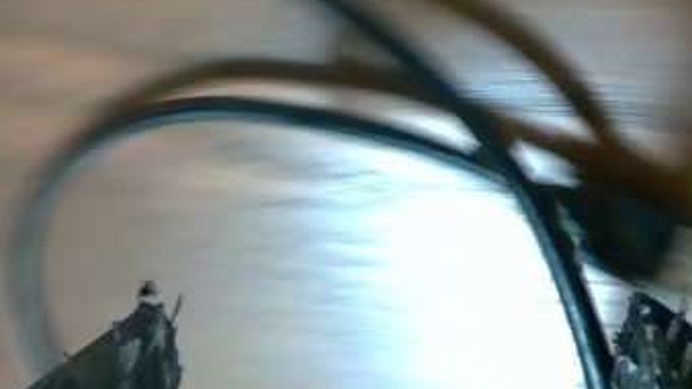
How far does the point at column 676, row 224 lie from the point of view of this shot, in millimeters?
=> 109 millimeters.
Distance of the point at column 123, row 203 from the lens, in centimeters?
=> 15.1 centimeters.
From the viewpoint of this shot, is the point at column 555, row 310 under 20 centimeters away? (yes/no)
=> Yes.
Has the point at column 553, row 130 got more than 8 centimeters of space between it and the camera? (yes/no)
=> Yes.
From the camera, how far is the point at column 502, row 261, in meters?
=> 0.125 meters.
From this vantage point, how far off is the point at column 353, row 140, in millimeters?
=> 121 millimeters.
